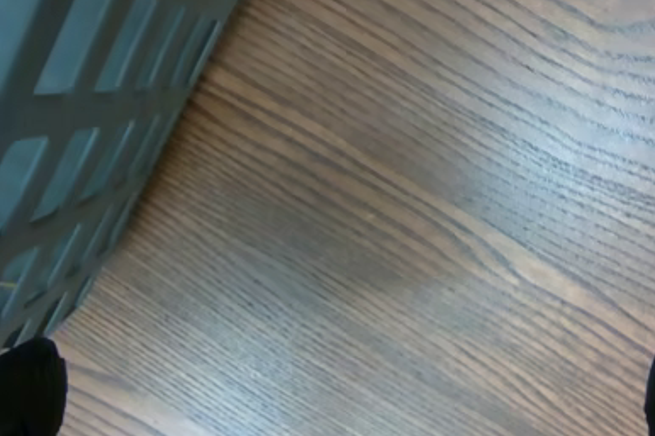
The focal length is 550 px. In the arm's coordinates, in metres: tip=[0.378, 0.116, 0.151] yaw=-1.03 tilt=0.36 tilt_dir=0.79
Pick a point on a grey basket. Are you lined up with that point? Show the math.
Grey basket: pixel (43, 5)
Where the gripper would land: (378, 213)
Gap right in the picture ≈ -0.058 m
Gap up in the picture ≈ 0.064 m
Picture right, in the arm's axes = (cos(yaw), sin(yaw)) = (cos(-1.03), sin(-1.03)) = (0.515, -0.857)
Picture up, in the arm's axes = (-sin(yaw), cos(yaw)) = (0.857, 0.515)
Move = gap right × picture right + gap up × picture up = -0.058 × (0.515, -0.857) + 0.064 × (0.857, 0.515) = (0.025, 0.083) m
Target = tip + move = (0.378, 0.116) + (0.025, 0.083) = (0.403, 0.199) m
Distance to move = √(0.025² + 0.083²) = 0.087 m
Lined up (within 0.02 m)? 0.087 ≥ 0.02, so no
